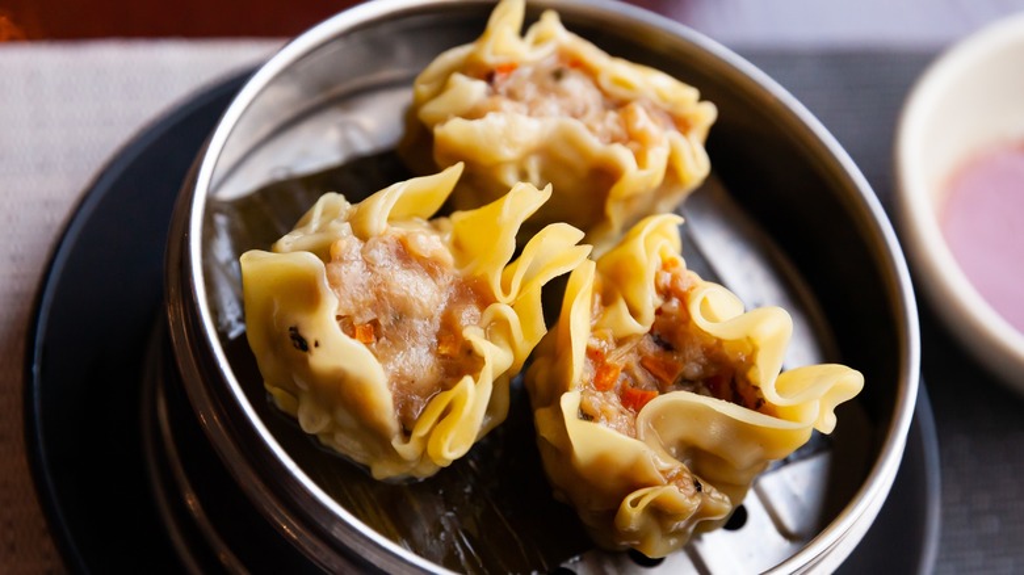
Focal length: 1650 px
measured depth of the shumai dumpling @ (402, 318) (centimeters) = 27.0
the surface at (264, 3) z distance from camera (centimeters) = 37.5
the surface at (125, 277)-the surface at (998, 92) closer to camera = surface at (125, 277)
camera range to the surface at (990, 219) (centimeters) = 36.1
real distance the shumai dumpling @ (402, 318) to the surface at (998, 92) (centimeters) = 17.6
